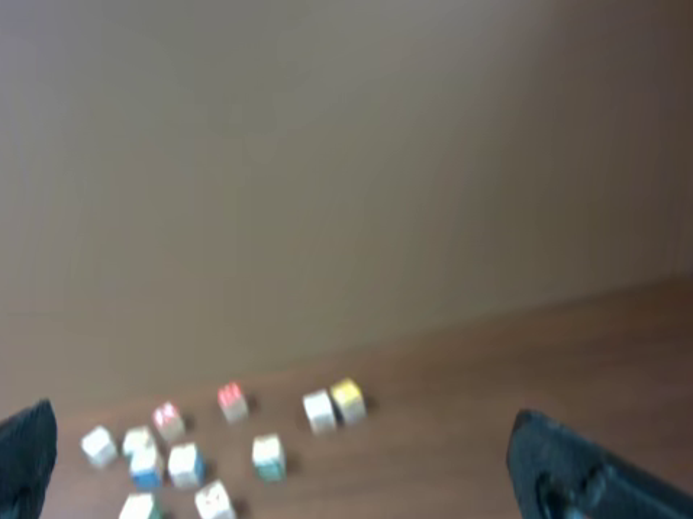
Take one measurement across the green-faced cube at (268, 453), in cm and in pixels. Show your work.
Physical size ~ 4.9 cm
Endpoints: (268, 435), (268, 480)
Size in the image = 480 - 435 = 45 px
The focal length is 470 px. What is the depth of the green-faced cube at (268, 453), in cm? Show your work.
Depth = focal length * physical size / size in the image = 470 * 4.9 / 45 = 51.2 cm
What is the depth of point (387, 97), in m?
0.543
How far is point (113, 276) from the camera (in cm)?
63.6
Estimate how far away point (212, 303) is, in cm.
66.1
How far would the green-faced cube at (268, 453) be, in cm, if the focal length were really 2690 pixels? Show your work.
Depth = focal length * physical size / size in the image = 2690 * 4.9 / 45 = 292.9 cm
